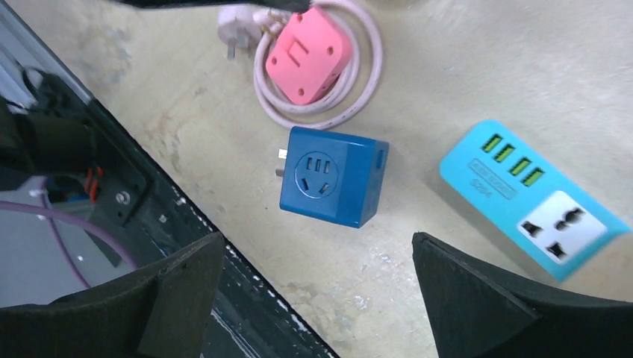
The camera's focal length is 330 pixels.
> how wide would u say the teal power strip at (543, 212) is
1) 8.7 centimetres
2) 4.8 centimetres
2) 4.8 centimetres
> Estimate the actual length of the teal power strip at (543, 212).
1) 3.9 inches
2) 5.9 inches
1) 3.9 inches
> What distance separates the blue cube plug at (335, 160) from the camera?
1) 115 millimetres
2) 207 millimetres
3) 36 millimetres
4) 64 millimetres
2) 207 millimetres
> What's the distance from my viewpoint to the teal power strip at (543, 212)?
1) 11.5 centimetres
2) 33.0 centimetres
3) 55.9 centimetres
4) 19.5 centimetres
4) 19.5 centimetres
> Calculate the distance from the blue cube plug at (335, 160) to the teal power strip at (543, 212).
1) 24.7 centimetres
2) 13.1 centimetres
2) 13.1 centimetres
